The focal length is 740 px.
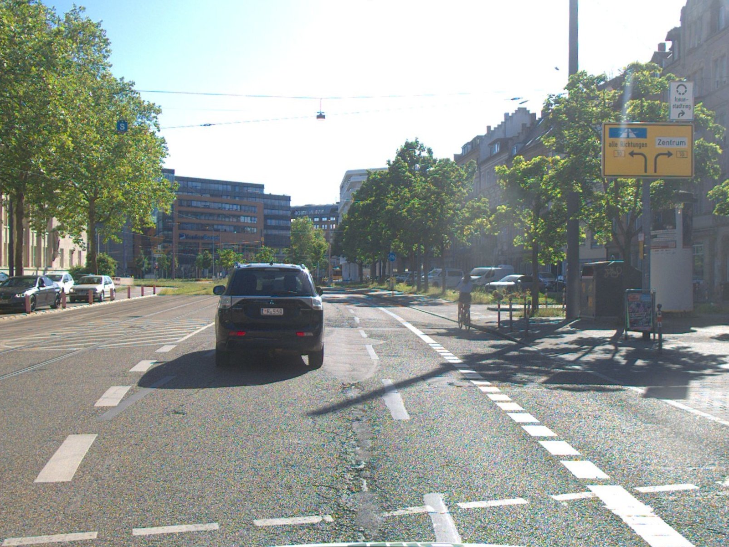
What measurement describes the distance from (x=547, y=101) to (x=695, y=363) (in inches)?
409

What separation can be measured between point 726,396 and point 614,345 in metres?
7.02

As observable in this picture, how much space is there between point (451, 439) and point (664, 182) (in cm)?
1502

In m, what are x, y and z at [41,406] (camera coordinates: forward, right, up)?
(8.61, -3.77, -1.48)

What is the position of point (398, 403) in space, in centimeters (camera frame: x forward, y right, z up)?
(869, 40, -146)

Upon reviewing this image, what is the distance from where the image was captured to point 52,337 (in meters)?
18.4

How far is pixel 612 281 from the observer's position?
22755 millimetres

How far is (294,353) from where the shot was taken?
11329 mm

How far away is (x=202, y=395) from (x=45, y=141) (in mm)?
27092

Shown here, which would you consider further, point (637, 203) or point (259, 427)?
point (637, 203)

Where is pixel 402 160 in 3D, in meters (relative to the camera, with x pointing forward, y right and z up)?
(54.03, 2.78, 7.92)

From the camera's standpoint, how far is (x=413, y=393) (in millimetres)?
9635

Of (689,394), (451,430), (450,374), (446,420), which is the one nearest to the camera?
(451,430)

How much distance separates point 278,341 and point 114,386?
7.85ft

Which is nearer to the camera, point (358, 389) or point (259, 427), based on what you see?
point (259, 427)

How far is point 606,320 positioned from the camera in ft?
74.5

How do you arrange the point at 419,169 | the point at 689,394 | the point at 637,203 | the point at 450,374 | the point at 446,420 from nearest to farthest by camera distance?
the point at 446,420, the point at 689,394, the point at 450,374, the point at 637,203, the point at 419,169

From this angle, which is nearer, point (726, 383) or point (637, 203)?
point (726, 383)

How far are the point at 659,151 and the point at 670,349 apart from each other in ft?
15.5

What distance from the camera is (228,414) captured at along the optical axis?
26.2 ft

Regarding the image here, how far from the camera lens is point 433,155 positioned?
196 feet

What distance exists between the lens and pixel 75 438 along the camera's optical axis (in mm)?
6755

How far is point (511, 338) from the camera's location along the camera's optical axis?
19.1 meters
